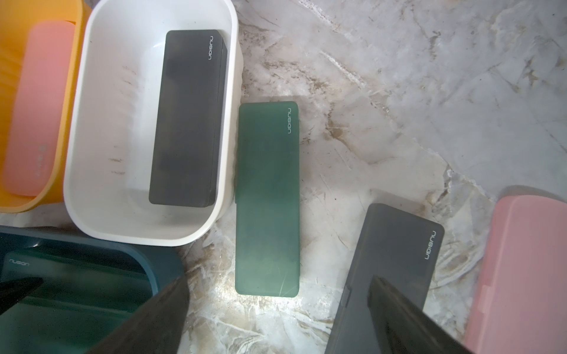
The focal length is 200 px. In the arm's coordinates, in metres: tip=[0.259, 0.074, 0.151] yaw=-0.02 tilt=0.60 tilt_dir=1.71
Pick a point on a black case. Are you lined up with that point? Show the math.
Black case: pixel (189, 116)
Spot straight below the gripper: (292, 242)
Offset right in the picture ~ -0.119 m
Offset up in the picture ~ 0.129 m
Picture right, in the arm's axes = (cos(yaw), sin(yaw)) = (cos(-0.02), sin(-0.02)) = (1.000, -0.020)
Picture up, in the arm's axes = (-sin(yaw), cos(yaw)) = (0.020, 1.000)
Move = offset right * picture right + offset up * picture up = -0.119 * (1.000, -0.020) + 0.129 * (0.020, 1.000) = (-0.116, 0.131) m
Goal = tip + move = (0.259, 0.074) + (-0.116, 0.131) = (0.143, 0.205) m
Distance to move = sqrt((-0.116)**2 + 0.131**2) = 0.175 m
Lined up (within 0.02 m)? 0.175 >= 0.02, so no
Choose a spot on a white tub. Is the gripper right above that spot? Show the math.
White tub: pixel (77, 122)
Spot straight below the gripper: (292, 242)
Offset right in the picture ~ -0.214 m
Offset up in the picture ~ 0.111 m
Picture right, in the arm's axes = (cos(yaw), sin(yaw)) = (cos(-0.02), sin(-0.02)) = (1.000, -0.020)
Picture up, in the arm's axes = (-sin(yaw), cos(yaw)) = (0.020, 1.000)
Move = offset right * picture right + offset up * picture up = -0.214 * (1.000, -0.020) + 0.111 * (0.020, 1.000) = (-0.212, 0.115) m
Goal = tip + move = (0.259, 0.074) + (-0.212, 0.115) = (0.047, 0.189) m
Distance to move = sqrt((-0.212)**2 + 0.115**2) = 0.241 m
Lined up (within 0.02 m)? 0.241 >= 0.02, so no
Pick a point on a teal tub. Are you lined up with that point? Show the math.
Teal tub: pixel (131, 250)
Spot straight below the gripper: (292, 242)
Offset right in the picture ~ -0.145 m
Offset up in the picture ~ -0.003 m
Picture right, in the arm's axes = (cos(yaw), sin(yaw)) = (cos(-0.02), sin(-0.02)) = (1.000, -0.020)
Picture up, in the arm's axes = (-sin(yaw), cos(yaw)) = (0.020, 1.000)
Move = offset right * picture right + offset up * picture up = -0.145 * (1.000, -0.020) + (-0.003) * (0.020, 1.000) = (-0.145, 0.000) m
Goal = tip + move = (0.259, 0.074) + (-0.145, 0.000) = (0.114, 0.074) m
Distance to move = sqrt((-0.145)**2 + 0.000**2) = 0.145 m
Lined up (within 0.02 m)? 0.145 >= 0.02, so no
